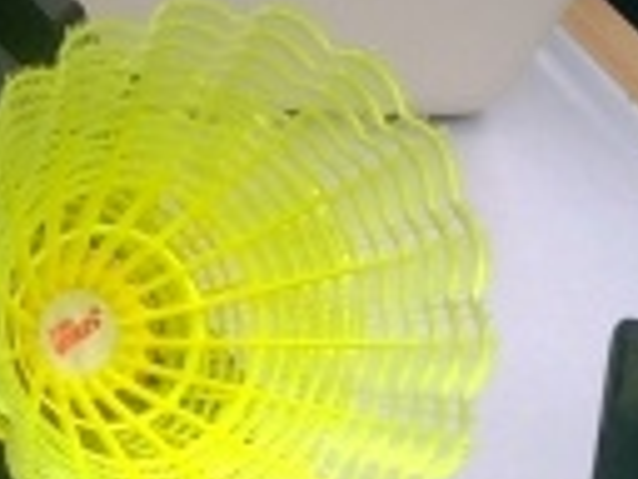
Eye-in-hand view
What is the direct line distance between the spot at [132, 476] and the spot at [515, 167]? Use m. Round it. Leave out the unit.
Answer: 0.31
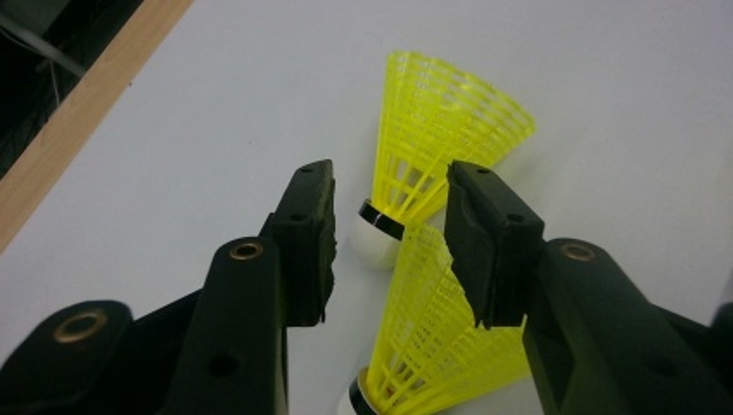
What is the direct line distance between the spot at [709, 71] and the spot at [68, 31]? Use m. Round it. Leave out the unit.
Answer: 1.78
